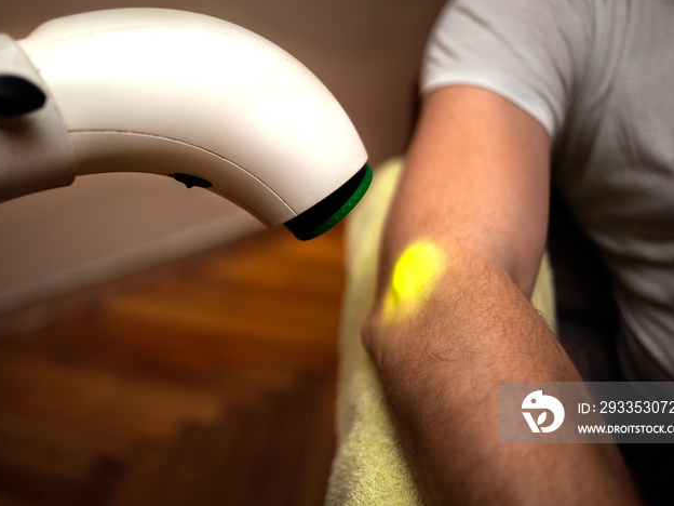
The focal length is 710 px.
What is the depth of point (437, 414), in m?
0.518
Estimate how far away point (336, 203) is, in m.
0.476
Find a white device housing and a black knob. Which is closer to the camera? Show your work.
White device housing: pixel (197, 106), depth ≈ 43.8 cm
Black knob: pixel (9, 95), depth ≈ 38.8 cm
Compare the depths: 38.8 < 43.8
Closer: black knob
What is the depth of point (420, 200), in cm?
64.7
